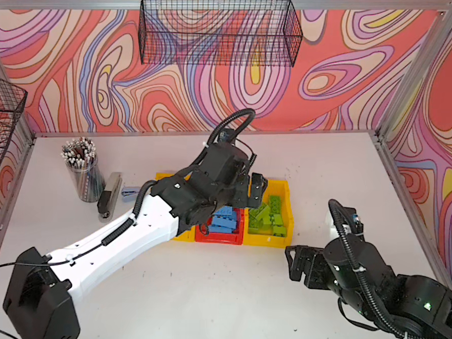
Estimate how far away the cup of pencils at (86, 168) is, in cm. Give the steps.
Edges: (72, 139), (100, 196)
Real span ≈ 17.6 cm
Span in the image = sqrt((100 - 72)^2 + (196 - 139)^2) = 64 px
Focal length ≈ 370 px
Distance = focal length * real span / span in the image = 370 * 17.6 / 64 = 101.8 cm
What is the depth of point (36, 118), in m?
1.230
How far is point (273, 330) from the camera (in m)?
0.840
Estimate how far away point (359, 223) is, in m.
0.612
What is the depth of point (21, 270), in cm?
45.4
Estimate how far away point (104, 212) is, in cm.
100.8
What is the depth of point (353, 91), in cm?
117.5
